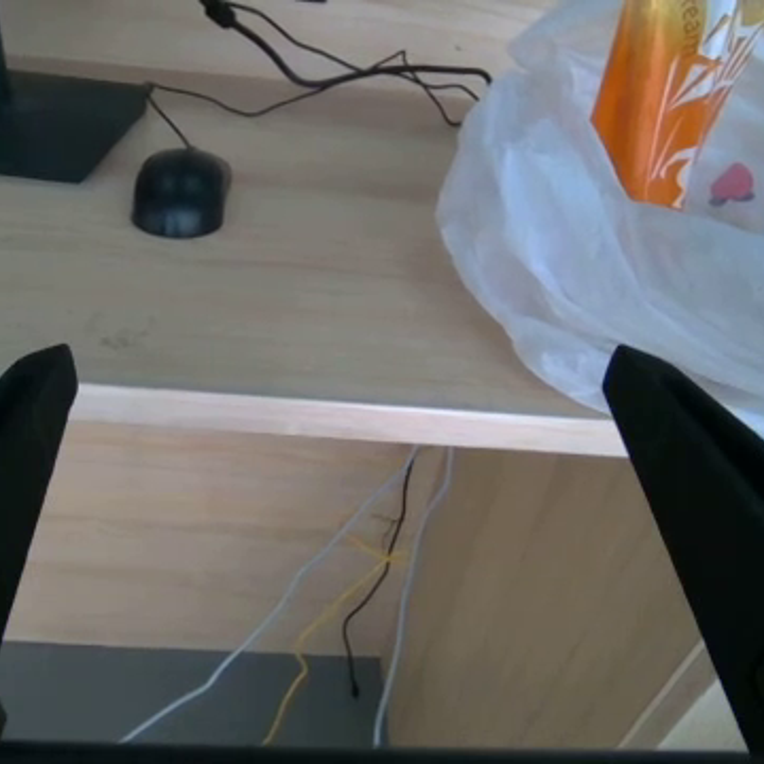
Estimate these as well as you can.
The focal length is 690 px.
The mouse, compared to the bag at (741,276), appears on the left side in the image.
Against the mouse, in depth from the camera, the bag at (741,276) is closer.
